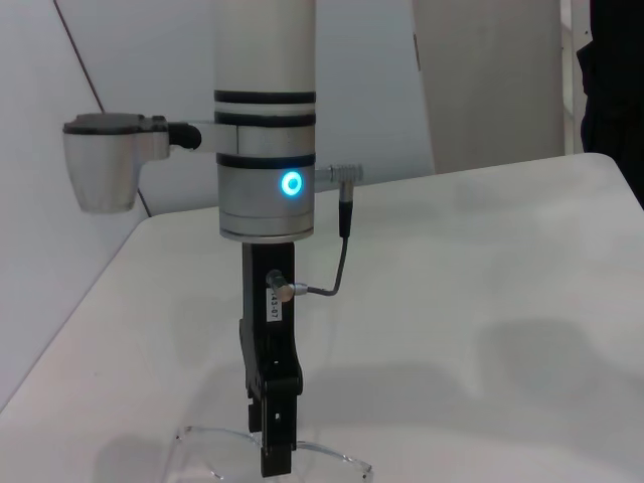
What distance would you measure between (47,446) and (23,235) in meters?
0.207

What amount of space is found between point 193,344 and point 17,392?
0.557 feet

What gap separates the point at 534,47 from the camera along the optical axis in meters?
1.561

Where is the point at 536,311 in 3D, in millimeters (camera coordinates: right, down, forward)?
(181, 55, 504)

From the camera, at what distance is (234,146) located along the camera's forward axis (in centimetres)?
29.3

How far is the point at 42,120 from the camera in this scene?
2.111 ft

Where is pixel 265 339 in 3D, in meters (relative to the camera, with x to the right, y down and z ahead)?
(-0.028, 0.053, 0.340)

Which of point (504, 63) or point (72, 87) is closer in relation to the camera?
point (72, 87)

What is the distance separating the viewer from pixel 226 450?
45.8cm

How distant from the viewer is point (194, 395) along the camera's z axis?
1.695ft

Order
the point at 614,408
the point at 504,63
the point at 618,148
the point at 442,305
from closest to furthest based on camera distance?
the point at 614,408, the point at 442,305, the point at 618,148, the point at 504,63

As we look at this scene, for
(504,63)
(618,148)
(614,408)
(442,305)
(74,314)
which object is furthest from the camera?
(504,63)

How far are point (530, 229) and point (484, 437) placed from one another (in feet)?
0.827

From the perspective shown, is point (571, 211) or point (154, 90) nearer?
point (571, 211)

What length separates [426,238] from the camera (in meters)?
0.629

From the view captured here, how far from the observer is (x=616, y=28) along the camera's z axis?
3.033 feet

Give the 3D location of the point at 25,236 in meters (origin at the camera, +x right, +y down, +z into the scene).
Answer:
(-0.283, -0.007, 0.605)

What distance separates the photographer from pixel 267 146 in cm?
29.0

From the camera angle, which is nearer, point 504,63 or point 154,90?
point 154,90

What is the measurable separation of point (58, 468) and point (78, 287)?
0.798 ft

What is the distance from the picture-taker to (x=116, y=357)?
0.587m

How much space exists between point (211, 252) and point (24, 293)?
0.660 ft

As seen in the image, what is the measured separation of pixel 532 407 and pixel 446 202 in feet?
0.974
